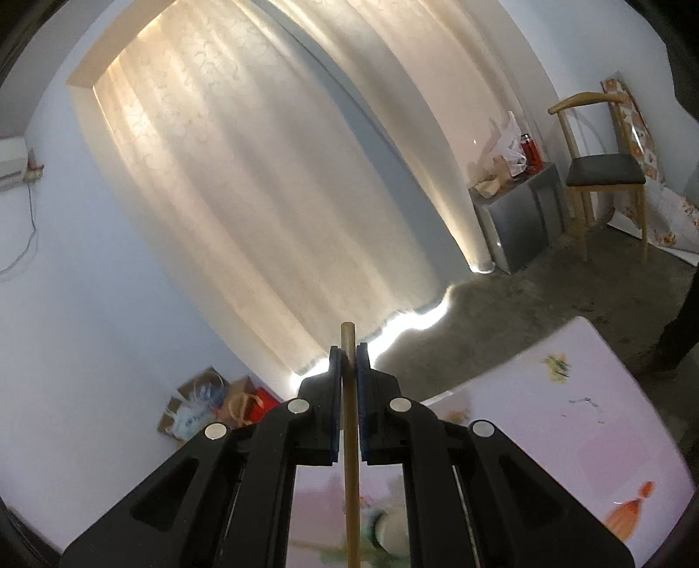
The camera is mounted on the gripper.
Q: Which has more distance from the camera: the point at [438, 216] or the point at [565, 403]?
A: The point at [438, 216]
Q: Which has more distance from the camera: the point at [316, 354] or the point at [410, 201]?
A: The point at [316, 354]
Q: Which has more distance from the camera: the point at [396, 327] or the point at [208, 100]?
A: The point at [396, 327]
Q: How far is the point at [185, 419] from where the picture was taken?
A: 1.093 metres
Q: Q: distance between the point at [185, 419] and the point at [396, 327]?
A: 1.266 metres
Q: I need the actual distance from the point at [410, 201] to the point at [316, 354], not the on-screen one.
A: 0.959 metres
